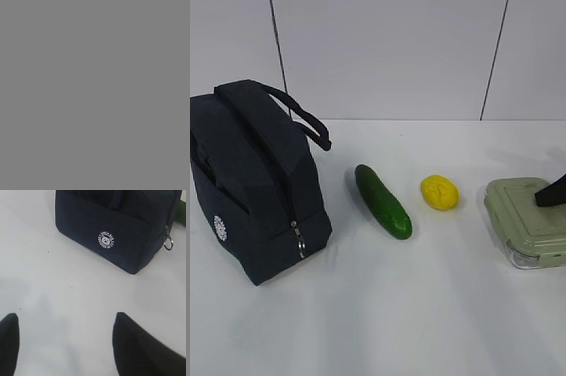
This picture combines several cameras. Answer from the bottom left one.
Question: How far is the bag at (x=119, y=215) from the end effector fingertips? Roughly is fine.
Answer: 290 millimeters.

